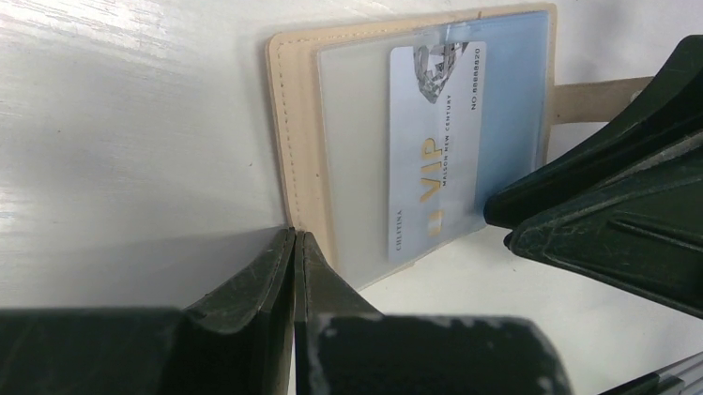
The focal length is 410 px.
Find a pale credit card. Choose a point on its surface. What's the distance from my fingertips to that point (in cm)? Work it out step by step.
Where the fingertips would meet: at (297, 238), depth ≈ 14.9 cm
Pale credit card: at (435, 71), depth ≈ 16.2 cm
Ahead = object depth − fingertip depth = 16.2 − 14.9 = 1.3 cm
Right of the fingertips ≈ 5.5 cm
Down from the fingertips ≈ -6.5 cm
Distance = √(ahead² + right² + down²) = √(1.3² + 5.5² + (-6.5)²) = 8.6 cm
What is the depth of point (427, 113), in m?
0.166
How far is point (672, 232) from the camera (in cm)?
15.1
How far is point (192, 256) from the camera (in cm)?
13.8
